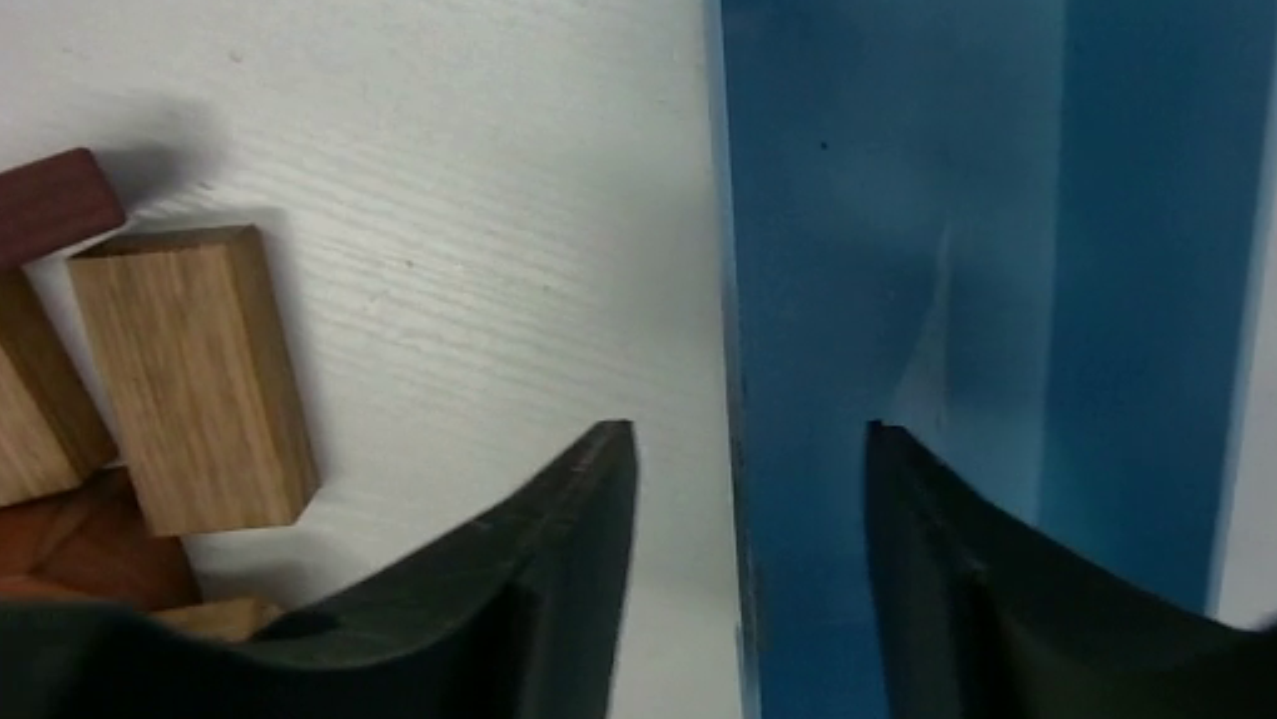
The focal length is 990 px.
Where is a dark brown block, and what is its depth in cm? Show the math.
Pixel: (38, 209)
Endpoints: (10, 171), (40, 256)
Apparent span = √((40 - 10)² + (256 - 171)²) = 90 px
Actual span ≈ 1.4 cm
Depth = focal length × actual span / apparent span = 990 × 1.4 / 90 = 15.4 cm
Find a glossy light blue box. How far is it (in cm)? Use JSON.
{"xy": [1000, 28], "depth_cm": 18.9}
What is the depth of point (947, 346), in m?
0.21
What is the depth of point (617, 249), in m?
0.20
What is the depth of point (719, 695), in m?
0.24
